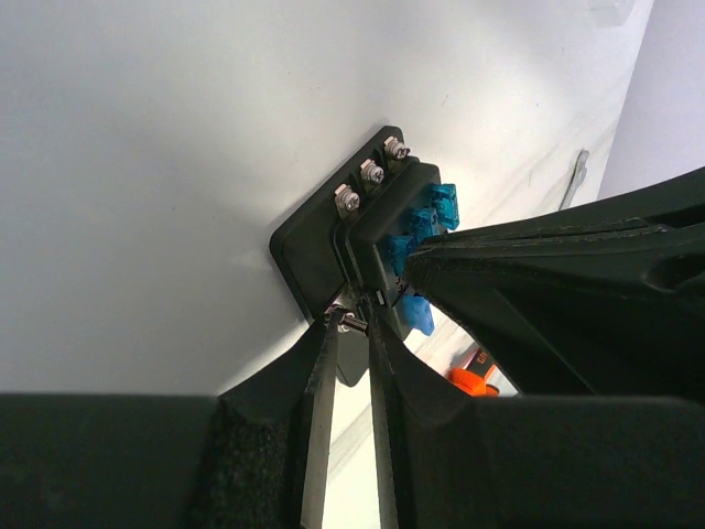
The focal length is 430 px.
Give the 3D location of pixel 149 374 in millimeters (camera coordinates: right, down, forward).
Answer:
(-50, 26, 105)

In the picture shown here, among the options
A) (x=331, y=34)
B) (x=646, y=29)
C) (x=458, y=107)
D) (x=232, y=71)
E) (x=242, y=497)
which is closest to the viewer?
(x=242, y=497)

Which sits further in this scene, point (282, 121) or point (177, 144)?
point (282, 121)

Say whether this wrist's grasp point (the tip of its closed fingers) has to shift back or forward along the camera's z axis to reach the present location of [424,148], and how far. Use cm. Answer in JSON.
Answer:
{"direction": "forward", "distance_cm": 3.1}

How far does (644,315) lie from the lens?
0.08 m

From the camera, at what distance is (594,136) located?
0.46 m

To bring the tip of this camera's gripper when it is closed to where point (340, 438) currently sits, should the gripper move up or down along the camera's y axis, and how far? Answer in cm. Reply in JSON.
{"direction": "down", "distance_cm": 5.9}

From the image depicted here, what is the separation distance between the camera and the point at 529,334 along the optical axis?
10.9 centimetres

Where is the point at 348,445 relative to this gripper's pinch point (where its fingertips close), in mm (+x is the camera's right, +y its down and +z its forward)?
(4, 66, 52)

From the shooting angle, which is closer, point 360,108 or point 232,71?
point 232,71

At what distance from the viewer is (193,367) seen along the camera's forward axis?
115 millimetres

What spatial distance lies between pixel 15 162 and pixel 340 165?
87 millimetres

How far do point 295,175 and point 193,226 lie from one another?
3.5 centimetres

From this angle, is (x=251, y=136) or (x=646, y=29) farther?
(x=646, y=29)

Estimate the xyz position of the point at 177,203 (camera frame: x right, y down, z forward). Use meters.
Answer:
(-0.040, -0.014, 0.098)

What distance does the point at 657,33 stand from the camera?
540 millimetres

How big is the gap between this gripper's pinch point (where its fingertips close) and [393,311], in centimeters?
2.1

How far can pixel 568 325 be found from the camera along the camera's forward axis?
94 millimetres

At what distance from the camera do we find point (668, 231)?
0.08m

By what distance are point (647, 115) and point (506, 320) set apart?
59.3 cm

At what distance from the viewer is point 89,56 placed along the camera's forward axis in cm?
7.7

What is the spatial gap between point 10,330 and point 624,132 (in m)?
0.67

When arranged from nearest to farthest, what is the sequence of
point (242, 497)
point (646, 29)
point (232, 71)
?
1. point (242, 497)
2. point (232, 71)
3. point (646, 29)

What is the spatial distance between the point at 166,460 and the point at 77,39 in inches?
3.05

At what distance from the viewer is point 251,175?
0.11m

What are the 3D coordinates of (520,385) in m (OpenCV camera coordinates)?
(0.047, 0.033, 0.119)

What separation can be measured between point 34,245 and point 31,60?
0.03m
